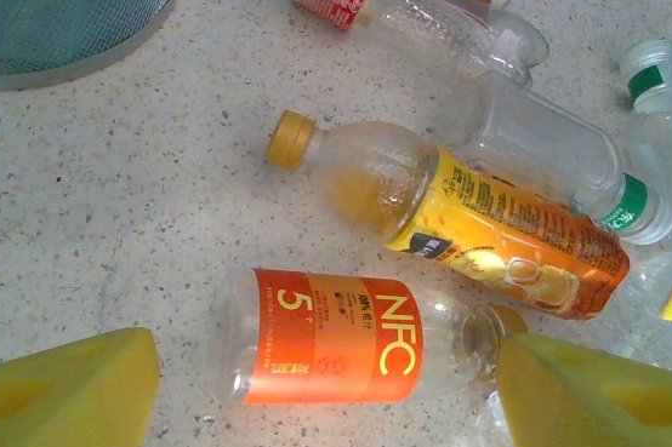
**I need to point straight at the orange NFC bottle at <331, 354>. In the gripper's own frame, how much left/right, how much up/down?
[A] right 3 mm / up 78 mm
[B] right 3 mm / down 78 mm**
[B] right 3 mm / down 78 mm

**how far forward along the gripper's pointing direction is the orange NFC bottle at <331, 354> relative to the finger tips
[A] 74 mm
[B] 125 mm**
[A] 74 mm

